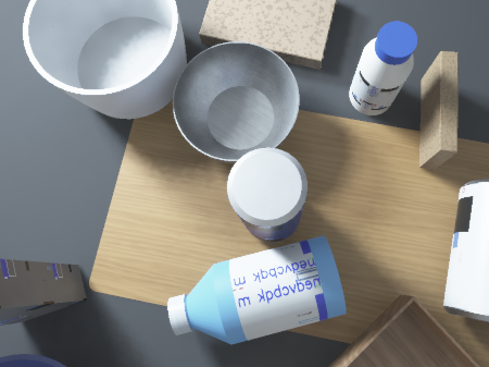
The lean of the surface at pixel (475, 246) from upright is 39 deg.
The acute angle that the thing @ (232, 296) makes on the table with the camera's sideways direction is 13 deg.
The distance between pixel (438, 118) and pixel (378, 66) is 7.1 centimetres.
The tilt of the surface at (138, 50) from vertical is 90 deg.
